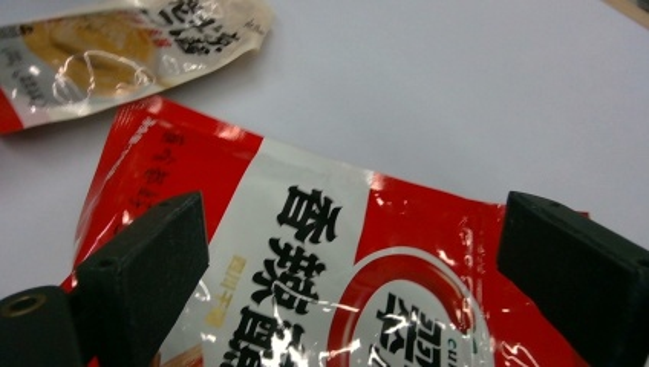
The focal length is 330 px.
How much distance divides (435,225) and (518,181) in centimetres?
6.4

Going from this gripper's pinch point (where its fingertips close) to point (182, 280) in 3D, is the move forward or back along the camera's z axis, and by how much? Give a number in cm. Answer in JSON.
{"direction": "back", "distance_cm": 3.4}

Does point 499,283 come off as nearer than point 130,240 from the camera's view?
No

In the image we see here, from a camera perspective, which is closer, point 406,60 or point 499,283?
point 499,283

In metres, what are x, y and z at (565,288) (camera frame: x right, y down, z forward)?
(0.052, 0.023, 0.071)

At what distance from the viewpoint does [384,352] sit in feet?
0.41

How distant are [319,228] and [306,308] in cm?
3.3

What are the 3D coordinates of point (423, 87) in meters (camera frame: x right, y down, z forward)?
(0.062, -0.059, 0.207)

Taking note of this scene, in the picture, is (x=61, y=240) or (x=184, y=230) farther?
(x=61, y=240)

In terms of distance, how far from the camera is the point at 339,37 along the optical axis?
0.717ft

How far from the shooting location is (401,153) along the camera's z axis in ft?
0.59

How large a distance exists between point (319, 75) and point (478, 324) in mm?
153

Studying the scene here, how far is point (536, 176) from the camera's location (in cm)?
18.7

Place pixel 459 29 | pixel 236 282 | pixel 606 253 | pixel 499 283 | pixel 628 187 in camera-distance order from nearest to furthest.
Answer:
pixel 606 253
pixel 236 282
pixel 499 283
pixel 628 187
pixel 459 29

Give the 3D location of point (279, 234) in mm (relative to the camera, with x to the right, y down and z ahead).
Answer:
(-18, 22, 138)

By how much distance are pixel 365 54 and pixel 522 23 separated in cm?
14.6

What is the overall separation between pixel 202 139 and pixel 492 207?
0.14 m

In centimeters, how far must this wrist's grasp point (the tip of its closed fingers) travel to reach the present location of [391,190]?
5.8

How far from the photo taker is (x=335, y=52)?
211mm

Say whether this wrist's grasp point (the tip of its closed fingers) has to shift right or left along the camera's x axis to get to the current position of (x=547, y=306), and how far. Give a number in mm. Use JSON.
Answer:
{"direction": "right", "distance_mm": 43}

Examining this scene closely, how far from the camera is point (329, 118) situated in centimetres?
18.4

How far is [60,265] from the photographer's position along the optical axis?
12.7 cm

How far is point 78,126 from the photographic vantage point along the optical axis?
0.16m

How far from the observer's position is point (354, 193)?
0.16 m

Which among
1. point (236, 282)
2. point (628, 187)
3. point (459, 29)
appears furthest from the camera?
point (459, 29)

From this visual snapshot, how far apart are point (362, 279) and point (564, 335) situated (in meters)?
0.08

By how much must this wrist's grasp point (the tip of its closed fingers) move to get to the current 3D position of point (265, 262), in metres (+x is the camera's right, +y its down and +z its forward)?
(-0.032, 0.025, 0.019)
